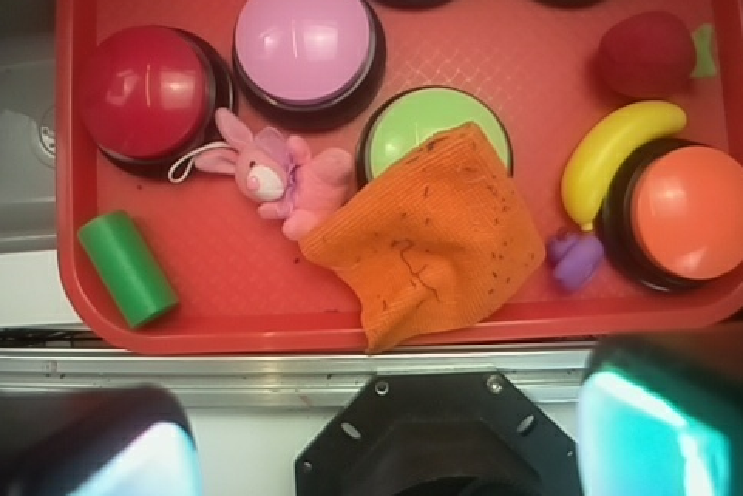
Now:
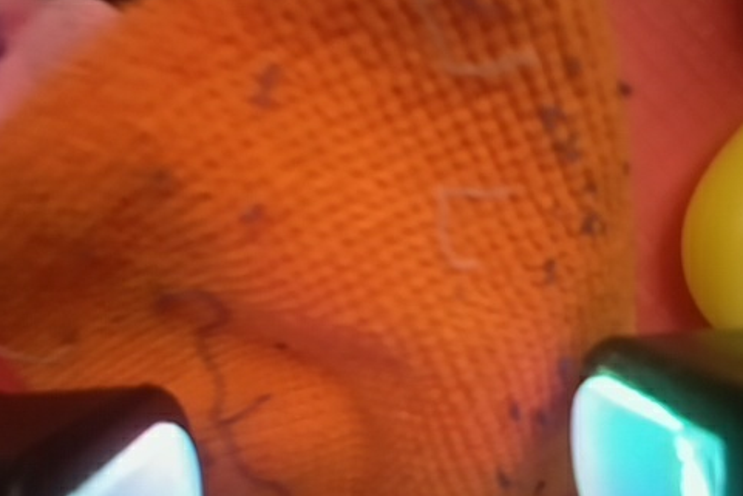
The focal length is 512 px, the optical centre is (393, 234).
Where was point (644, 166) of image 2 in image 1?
[546, 159]
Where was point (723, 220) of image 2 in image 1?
[573, 180]
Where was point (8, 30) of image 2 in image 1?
[302, 160]
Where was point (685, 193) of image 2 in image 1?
[563, 167]
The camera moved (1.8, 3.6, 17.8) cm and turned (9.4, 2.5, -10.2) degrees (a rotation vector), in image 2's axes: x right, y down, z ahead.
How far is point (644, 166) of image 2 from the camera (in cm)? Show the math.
Same point in image 1: (546, 159)
Lens distortion: small
Without the rotation = (546, 159) rotated by (-9.4, -2.5, 10.2) degrees = (524, 269)
Shift in x = 524 - 644 = -120 px
Pixels from centre = 524 - 393 = 131 px
Depth = (focal length * move right - pixels from centre * move ahead) / shift = (512 * 1.8 - 131 * 17.8) / (-120) = (921.6 - 2331.8) / (-120) = -1410.2 / (-120) = 11.8 cm
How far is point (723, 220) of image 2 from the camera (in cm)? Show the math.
Same point in image 1: (573, 180)
Lens distortion: too large to triangulate
Depth by eye ≈ 10.0 cm
